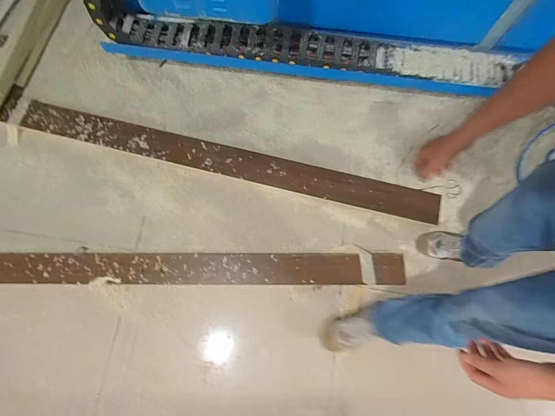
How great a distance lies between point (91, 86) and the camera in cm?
143.0

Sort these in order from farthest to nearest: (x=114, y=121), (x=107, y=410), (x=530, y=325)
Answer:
1. (x=114, y=121)
2. (x=107, y=410)
3. (x=530, y=325)

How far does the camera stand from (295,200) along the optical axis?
4.183 feet

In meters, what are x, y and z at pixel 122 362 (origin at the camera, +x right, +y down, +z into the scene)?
(-0.573, 0.573, 1.164)

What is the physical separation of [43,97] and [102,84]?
26.1 cm

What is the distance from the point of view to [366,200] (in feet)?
4.030

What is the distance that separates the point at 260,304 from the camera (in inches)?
47.35

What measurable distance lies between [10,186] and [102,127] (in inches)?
17.62

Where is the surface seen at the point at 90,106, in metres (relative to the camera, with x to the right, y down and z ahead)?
(-0.845, -0.461, 1.425)

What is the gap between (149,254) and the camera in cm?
123.4

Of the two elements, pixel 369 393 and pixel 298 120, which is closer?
pixel 369 393

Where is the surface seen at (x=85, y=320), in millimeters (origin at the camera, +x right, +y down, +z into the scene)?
(-724, 426, 1189)

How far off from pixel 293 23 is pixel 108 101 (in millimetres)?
883

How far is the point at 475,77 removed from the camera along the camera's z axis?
120.9 centimetres

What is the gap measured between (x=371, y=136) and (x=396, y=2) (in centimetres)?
47.3

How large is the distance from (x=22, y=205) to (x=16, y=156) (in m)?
0.221

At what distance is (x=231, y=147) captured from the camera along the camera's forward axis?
132.8cm

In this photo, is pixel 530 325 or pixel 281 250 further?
pixel 281 250

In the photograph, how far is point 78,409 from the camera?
1.127 m

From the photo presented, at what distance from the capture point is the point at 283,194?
1278 mm

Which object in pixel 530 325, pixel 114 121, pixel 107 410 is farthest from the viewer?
pixel 114 121

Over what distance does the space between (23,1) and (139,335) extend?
5.420ft

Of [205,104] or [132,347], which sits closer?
[132,347]
